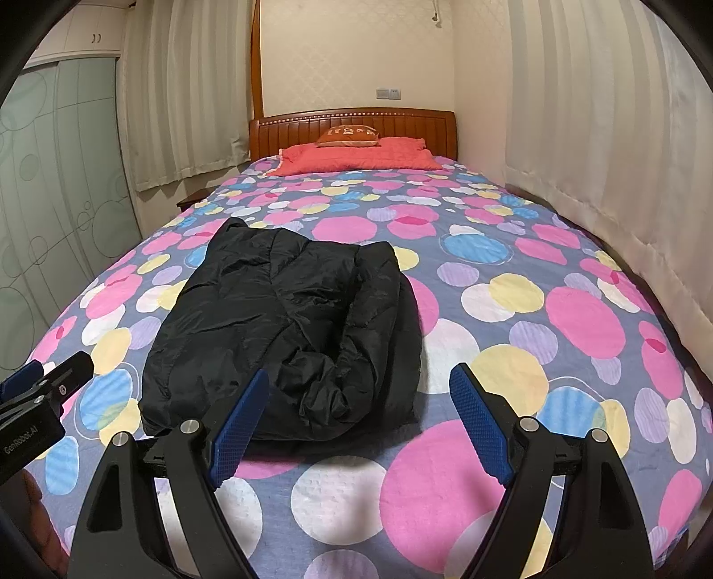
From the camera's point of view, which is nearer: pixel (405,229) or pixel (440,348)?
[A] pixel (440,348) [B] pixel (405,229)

[A] pixel (440,348)

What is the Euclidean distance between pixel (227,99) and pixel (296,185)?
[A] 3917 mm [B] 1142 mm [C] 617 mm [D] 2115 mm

[B] 1142 mm

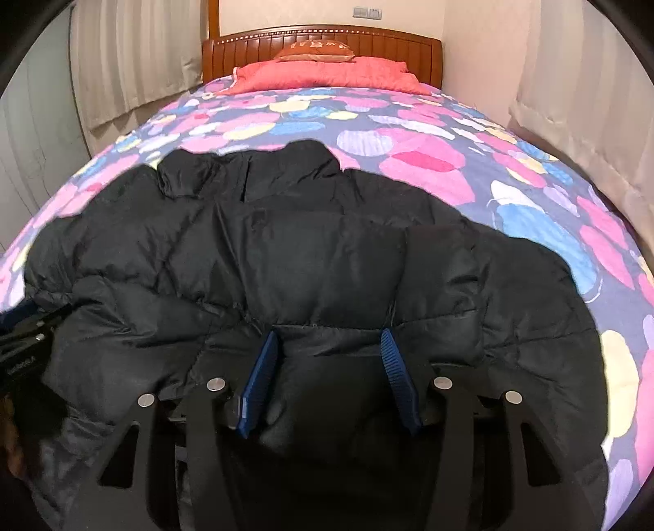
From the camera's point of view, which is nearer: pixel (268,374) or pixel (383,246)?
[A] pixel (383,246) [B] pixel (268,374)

[B] pixel (268,374)

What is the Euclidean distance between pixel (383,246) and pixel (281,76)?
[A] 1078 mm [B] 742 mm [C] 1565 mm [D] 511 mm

[A] 1078 mm

